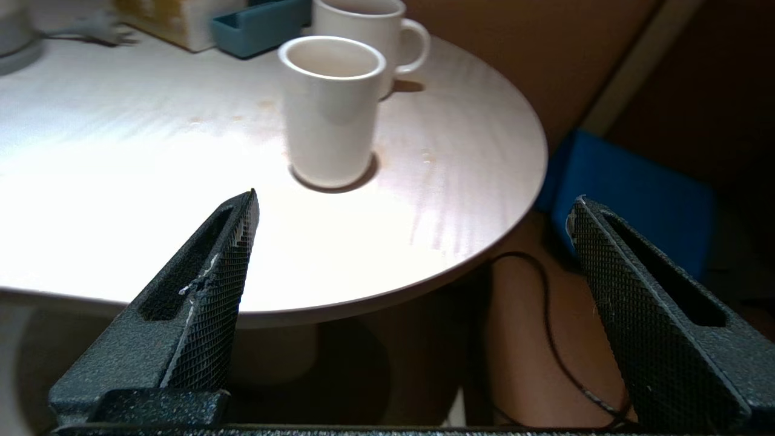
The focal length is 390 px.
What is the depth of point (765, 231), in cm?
71.3
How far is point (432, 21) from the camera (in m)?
0.686
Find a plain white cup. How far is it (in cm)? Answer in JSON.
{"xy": [318, 122], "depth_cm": 26.9}
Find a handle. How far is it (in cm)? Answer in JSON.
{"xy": [410, 25], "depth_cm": 41.6}
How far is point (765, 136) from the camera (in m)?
0.693
